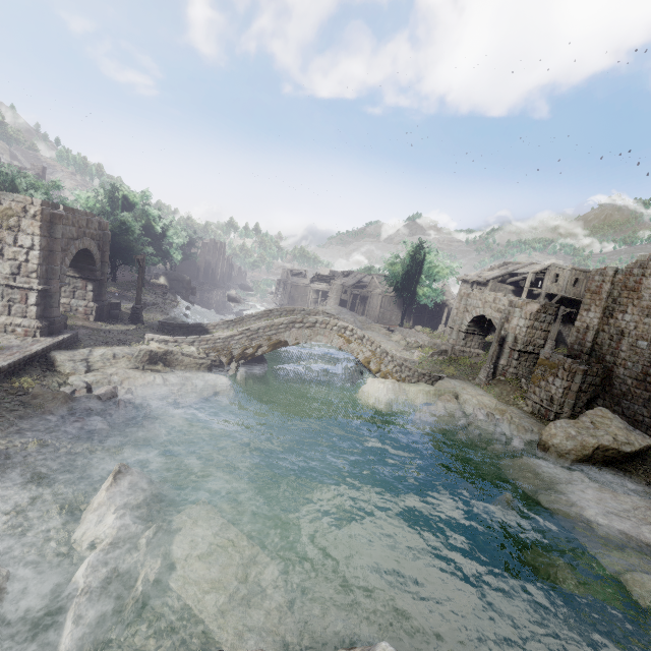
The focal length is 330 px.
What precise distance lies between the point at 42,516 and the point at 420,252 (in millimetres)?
45272

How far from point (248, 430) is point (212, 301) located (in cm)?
5354

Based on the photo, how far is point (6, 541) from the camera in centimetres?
675

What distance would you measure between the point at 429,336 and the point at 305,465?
101ft

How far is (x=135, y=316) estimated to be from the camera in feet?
74.9

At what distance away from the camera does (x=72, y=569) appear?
6867mm

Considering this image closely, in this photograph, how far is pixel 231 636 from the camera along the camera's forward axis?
6.65 metres

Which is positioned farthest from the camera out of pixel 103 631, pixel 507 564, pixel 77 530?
pixel 507 564

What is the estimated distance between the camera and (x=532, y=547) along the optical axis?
10.3 metres

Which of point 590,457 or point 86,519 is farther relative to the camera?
point 590,457

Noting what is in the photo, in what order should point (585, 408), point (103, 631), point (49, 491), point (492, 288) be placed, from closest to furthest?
point (103, 631) → point (49, 491) → point (585, 408) → point (492, 288)

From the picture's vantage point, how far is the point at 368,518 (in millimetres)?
11078

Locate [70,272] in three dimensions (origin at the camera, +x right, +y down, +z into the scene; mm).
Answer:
(-15228, -3192, 19453)

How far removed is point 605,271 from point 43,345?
29.2 metres

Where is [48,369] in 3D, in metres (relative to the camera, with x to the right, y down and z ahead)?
(-11.14, 1.78, 13.09)

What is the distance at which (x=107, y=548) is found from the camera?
6.93 metres

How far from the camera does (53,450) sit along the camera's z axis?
31.3 feet

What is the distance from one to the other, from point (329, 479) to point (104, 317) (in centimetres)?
1790

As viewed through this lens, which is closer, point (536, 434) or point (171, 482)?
point (171, 482)

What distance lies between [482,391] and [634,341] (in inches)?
336

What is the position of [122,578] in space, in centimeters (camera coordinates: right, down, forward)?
(-421, 525, 676)

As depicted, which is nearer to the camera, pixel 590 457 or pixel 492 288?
pixel 590 457

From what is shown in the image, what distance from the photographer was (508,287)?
121 ft
